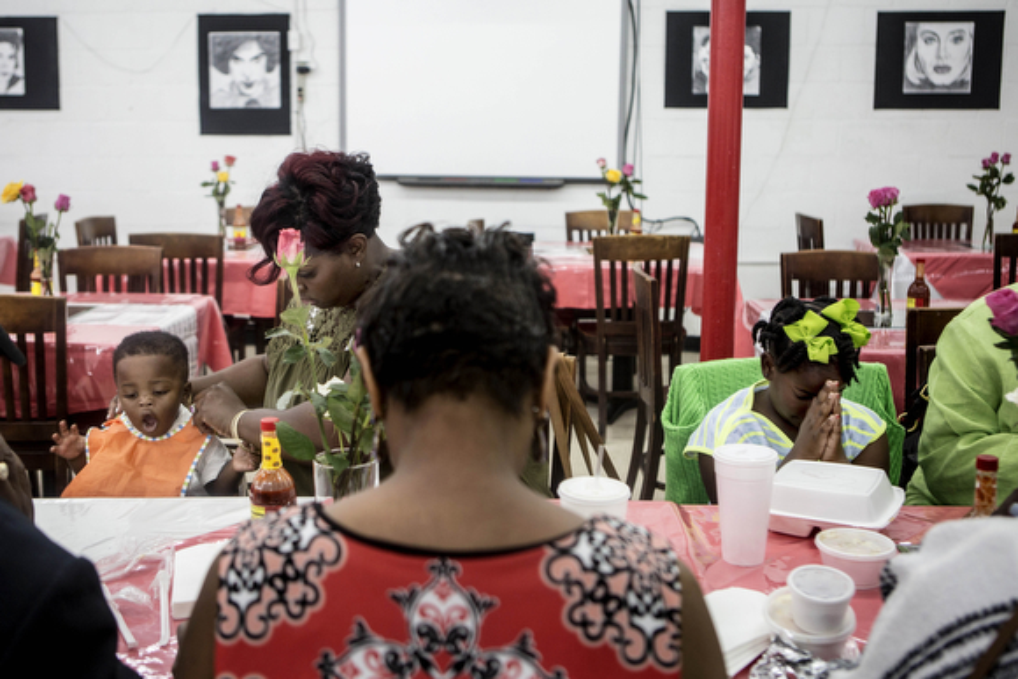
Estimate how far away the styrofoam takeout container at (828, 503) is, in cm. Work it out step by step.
Edge pixels: (772, 494), (903, 503)
True size: about 19.4 cm
Apparent size = sqrt((903 - 772)^2 + (503 - 494)^2) = 131 px
Focal length: about 930 px
Distance = focal length * true size / apparent size = 930 * 19.4 / 131 = 137.7 cm
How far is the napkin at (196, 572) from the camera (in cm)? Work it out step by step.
Edge pixels: (216, 541), (175, 619)
True size: about 11.0 cm
Apparent size = sqrt((216 - 175)^2 + (619 - 541)^2) = 88 px
Distance = focal length * true size / apparent size = 930 * 11.0 / 88 = 116.2 cm
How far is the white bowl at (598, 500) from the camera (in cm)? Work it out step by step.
Edge pixels: (557, 493), (630, 497)
True size: about 9.6 cm
Apparent size = sqrt((630 - 557)^2 + (497 - 493)^2) = 73 px
Distance = focal length * true size / apparent size = 930 * 9.6 / 73 = 122.3 cm
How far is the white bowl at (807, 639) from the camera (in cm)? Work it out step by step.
Edge pixels: (764, 610), (851, 636)
True size: about 10.0 cm
Apparent size = sqrt((851 - 764)^2 + (636 - 610)^2) = 91 px
Distance = focal length * true size / apparent size = 930 * 10.0 / 91 = 102.2 cm
